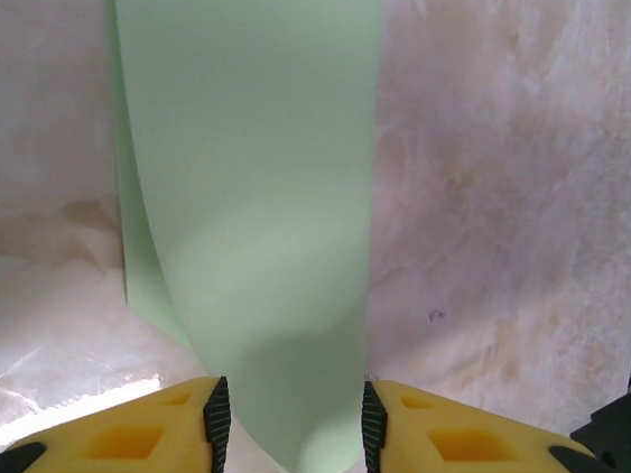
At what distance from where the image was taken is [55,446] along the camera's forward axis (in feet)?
0.200

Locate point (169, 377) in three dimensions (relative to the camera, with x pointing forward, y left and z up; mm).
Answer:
(135, 45, -44)

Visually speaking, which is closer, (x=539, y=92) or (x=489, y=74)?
(x=489, y=74)

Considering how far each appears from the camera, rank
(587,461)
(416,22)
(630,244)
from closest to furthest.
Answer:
(587,461)
(416,22)
(630,244)

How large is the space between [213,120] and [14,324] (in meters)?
0.077

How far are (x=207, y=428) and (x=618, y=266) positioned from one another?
48.4 centimetres

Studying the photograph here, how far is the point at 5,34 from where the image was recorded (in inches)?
3.72

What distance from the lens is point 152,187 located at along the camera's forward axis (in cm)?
12.2

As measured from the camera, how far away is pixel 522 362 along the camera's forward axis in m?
0.320

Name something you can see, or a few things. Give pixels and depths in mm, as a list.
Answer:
- table [502, 191]: 260 mm
- paper [257, 191]: 146 mm

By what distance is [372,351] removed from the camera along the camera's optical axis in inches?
7.92

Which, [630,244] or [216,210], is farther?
[630,244]

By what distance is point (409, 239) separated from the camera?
0.679 feet

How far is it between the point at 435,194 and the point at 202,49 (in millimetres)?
131

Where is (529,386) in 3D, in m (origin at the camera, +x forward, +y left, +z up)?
(0.336, -0.160, -0.112)

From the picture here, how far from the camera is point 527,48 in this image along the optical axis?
25.4 cm

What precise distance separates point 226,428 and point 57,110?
84 mm

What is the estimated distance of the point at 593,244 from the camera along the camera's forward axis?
1.253ft
